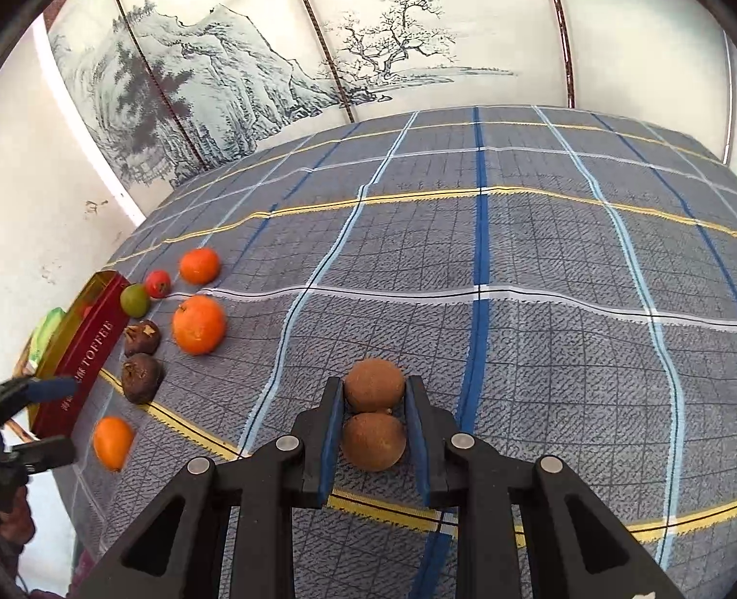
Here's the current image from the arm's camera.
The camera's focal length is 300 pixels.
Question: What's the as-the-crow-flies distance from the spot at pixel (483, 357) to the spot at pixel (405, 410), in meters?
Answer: The distance from the spot at pixel (483, 357) to the spot at pixel (405, 410) is 0.045 m.

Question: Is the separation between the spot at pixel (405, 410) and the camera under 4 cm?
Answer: No.

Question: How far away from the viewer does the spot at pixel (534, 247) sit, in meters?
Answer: From the viewpoint of this photo, the spot at pixel (534, 247) is 0.161 m away.

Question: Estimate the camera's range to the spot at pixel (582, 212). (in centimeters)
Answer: Measured from the camera, the spot at pixel (582, 212) is 17.0 cm away.

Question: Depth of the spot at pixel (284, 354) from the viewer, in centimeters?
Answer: The spot at pixel (284, 354) lies at roughly 16.2 cm from the camera.

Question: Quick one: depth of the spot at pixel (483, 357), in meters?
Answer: The range from the camera to the spot at pixel (483, 357) is 0.126 m.

